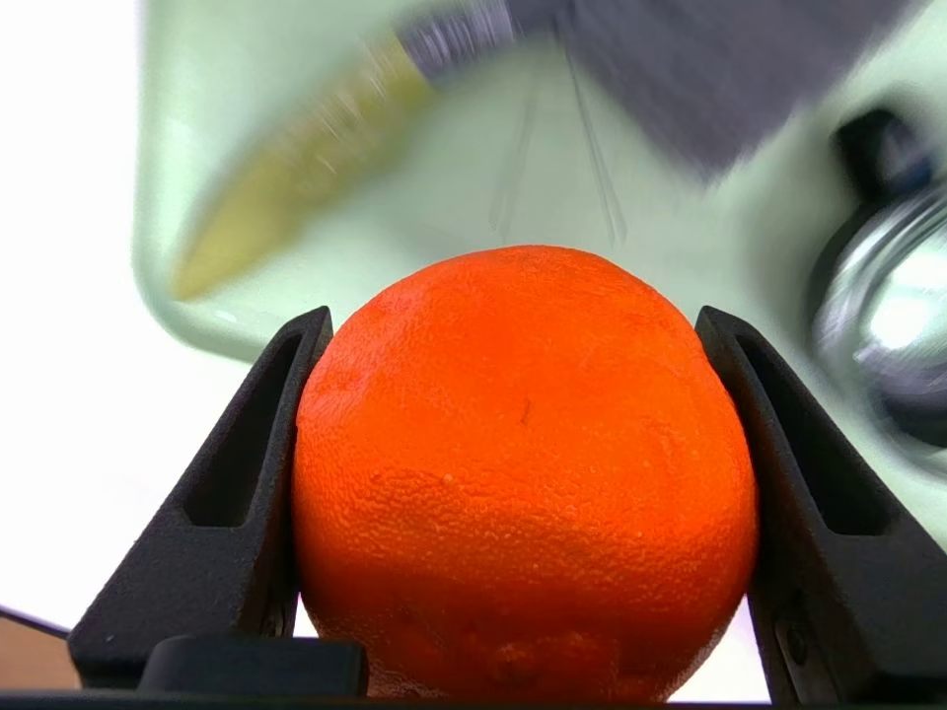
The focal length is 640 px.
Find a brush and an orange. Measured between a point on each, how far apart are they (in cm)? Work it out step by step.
Brush: pixel (709, 65), depth ≈ 15.2 cm
Orange: pixel (525, 484), depth ≈ 7.6 cm
Offset across the image ≈ 10.0 cm
Depth offset = 15.2 − 7.6 = 7.6 cm
Straight-line distance = √(offset across the image² + depth offset²) = √(10.0² + 7.6²) = 12.6 cm
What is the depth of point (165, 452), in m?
0.27
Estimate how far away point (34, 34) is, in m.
0.23
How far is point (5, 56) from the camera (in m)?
0.23
